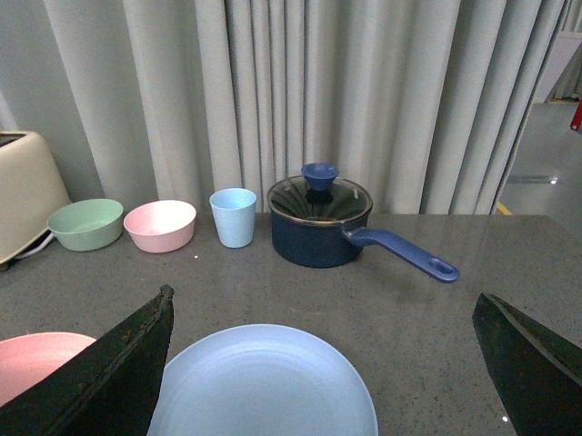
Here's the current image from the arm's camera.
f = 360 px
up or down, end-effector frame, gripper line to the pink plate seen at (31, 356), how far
Around 0.254 m down, I think.

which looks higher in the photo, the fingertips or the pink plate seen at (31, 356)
The fingertips are higher in the photo.

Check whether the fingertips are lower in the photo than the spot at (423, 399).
No.

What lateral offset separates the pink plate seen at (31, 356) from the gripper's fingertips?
0.293 m left, approximately.

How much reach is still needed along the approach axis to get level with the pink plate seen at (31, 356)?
Looks like 0.189 m.

